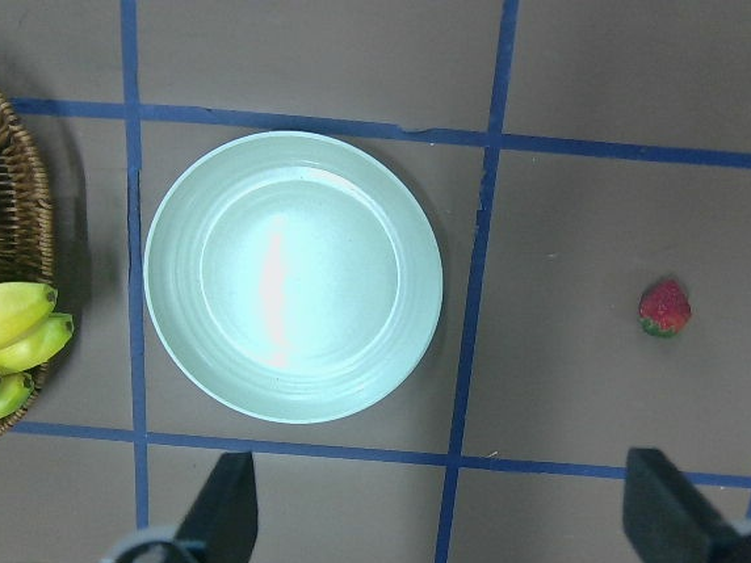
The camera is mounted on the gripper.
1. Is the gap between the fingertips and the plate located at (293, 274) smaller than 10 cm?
No
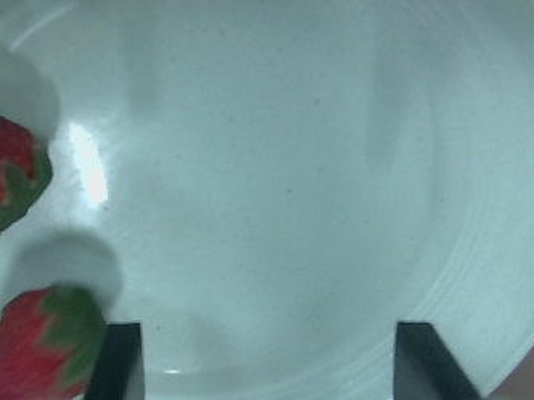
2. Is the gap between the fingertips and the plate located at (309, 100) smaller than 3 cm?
No
